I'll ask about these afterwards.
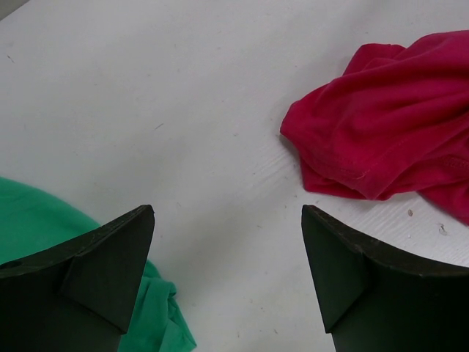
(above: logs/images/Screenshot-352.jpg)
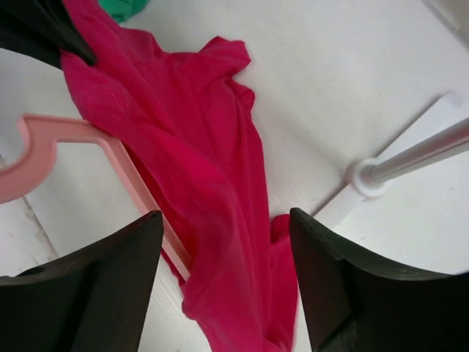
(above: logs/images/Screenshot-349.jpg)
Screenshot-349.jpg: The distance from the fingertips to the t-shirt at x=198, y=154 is 12.6 cm.
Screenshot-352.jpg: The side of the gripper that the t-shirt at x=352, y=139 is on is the right.
